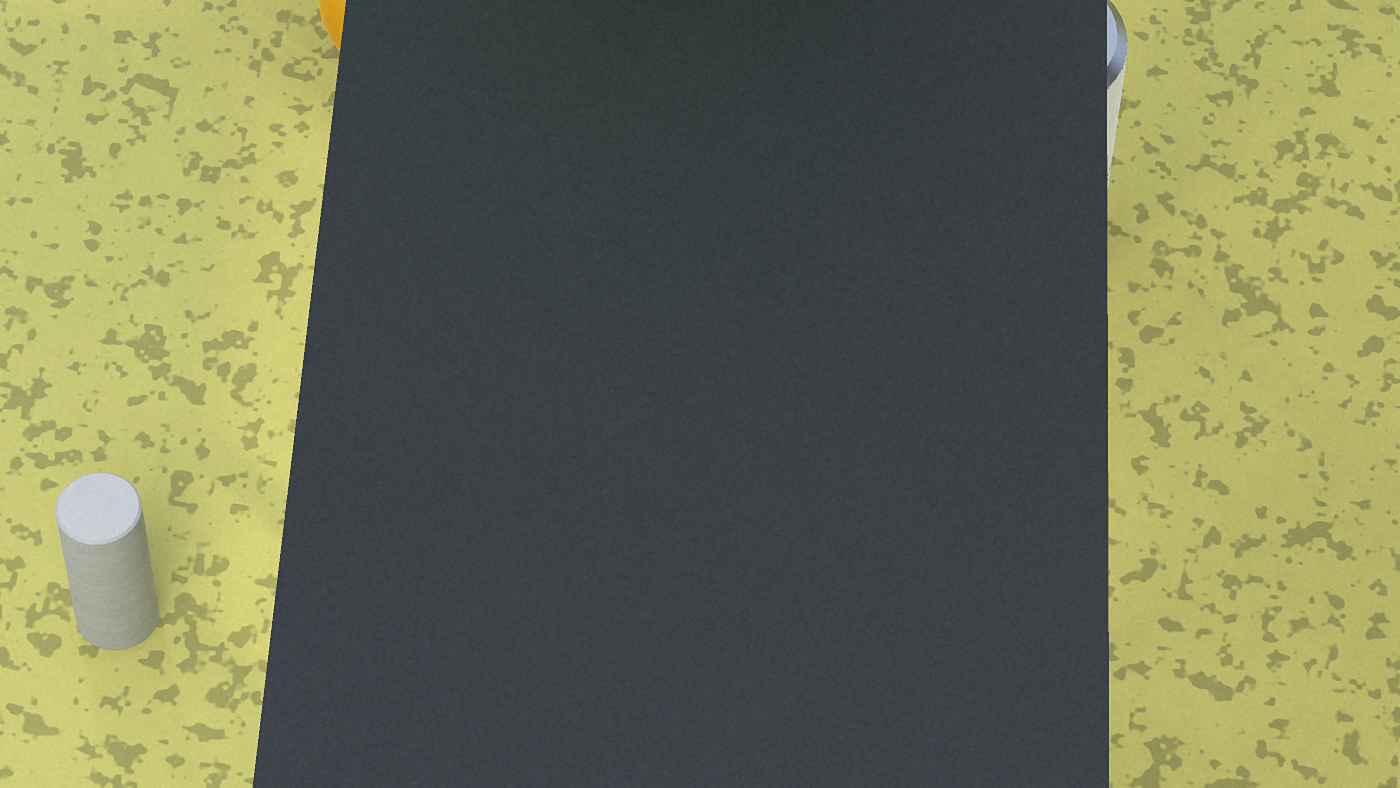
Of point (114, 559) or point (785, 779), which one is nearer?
point (785, 779)

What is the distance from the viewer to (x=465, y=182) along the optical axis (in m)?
0.99

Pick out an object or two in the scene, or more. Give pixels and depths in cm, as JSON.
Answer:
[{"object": "cylinder", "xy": [107, 560], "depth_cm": 154.3}]

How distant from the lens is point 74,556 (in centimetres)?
154.6

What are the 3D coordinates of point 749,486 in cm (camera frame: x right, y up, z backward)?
(1.0, -1.9, -94.4)

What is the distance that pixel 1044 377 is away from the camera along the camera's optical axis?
96.1 centimetres

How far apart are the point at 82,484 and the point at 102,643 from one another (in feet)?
0.23

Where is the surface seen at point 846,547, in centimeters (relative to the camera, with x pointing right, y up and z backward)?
(3.0, -3.2, -93.6)

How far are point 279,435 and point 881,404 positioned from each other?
28.12 inches

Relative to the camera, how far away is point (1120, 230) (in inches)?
66.97

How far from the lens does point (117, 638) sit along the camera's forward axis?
158.5 cm

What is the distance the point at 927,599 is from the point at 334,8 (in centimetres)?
81.6

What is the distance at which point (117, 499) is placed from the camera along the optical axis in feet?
5.07

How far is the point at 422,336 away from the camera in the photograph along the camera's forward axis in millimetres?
965

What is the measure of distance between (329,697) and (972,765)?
0.426 feet

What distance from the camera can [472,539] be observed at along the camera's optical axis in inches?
36.85

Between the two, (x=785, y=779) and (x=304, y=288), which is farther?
(x=304, y=288)

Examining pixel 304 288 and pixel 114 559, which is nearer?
pixel 114 559
